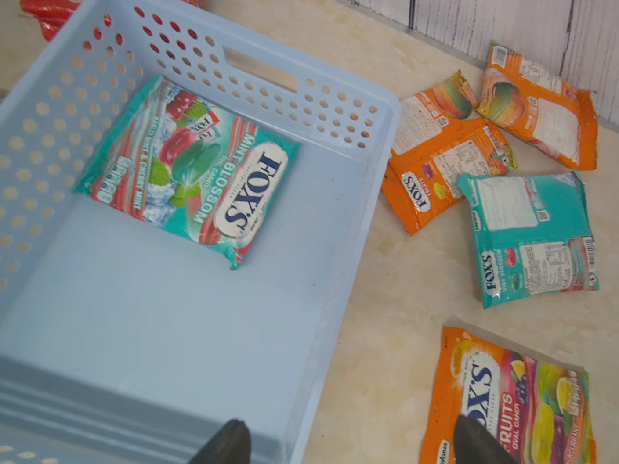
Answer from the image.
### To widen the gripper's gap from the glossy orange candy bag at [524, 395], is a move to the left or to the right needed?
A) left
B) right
A) left

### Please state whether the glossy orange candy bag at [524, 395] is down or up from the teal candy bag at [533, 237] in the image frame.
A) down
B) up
A) down

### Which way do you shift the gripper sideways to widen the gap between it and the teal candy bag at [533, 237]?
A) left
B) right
A) left

